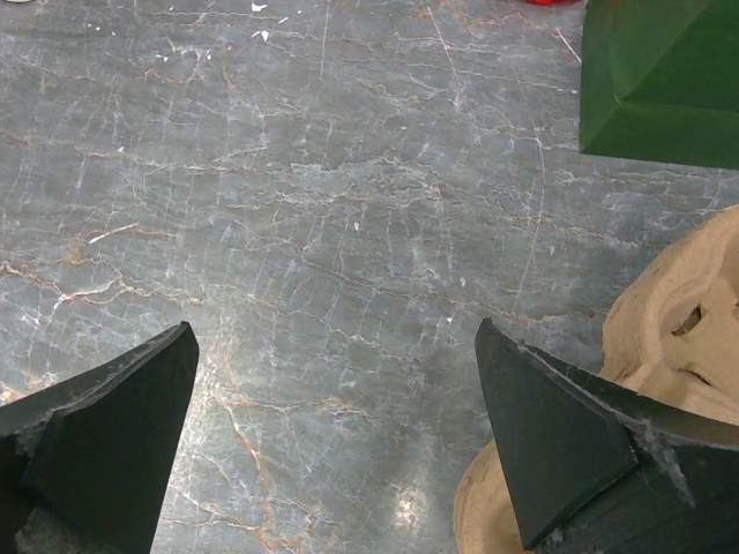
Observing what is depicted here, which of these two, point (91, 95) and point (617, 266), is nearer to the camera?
point (617, 266)

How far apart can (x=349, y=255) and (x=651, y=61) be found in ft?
0.60

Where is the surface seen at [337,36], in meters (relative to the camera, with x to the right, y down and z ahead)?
(-0.023, -0.168, 0.347)

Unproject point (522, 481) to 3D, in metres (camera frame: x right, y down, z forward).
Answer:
(0.035, 0.047, 0.116)

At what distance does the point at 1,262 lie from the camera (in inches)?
12.05

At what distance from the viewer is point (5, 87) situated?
1.114ft

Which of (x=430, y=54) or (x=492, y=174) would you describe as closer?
(x=492, y=174)

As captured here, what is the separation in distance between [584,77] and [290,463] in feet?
0.98

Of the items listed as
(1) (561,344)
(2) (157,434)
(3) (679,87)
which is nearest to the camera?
(2) (157,434)

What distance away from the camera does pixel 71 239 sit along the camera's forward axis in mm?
310

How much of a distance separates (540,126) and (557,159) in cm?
2.5

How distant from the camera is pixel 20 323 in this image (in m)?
0.30

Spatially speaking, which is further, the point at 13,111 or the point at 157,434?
the point at 13,111

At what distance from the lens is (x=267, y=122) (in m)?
0.33

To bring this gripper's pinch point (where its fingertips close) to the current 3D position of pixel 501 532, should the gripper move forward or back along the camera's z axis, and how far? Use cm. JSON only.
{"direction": "forward", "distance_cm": 5.0}

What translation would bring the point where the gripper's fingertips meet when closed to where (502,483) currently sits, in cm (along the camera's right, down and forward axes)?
(6.3, 6.5, 5.1)

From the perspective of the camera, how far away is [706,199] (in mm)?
315

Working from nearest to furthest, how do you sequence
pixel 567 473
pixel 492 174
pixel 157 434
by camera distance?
pixel 567 473 < pixel 157 434 < pixel 492 174

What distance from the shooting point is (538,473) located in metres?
0.11

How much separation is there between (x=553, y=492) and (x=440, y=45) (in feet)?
1.04

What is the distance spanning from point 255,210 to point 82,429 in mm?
244

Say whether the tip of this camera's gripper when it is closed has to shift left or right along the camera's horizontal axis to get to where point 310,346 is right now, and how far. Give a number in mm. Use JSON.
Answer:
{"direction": "left", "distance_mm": 25}

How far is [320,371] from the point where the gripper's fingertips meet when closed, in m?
0.15

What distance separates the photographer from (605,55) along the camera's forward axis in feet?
0.97

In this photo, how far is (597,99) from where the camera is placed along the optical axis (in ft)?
0.99

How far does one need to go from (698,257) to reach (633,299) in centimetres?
3.1

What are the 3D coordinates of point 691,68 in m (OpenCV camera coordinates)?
(0.148, -0.096, 0.238)
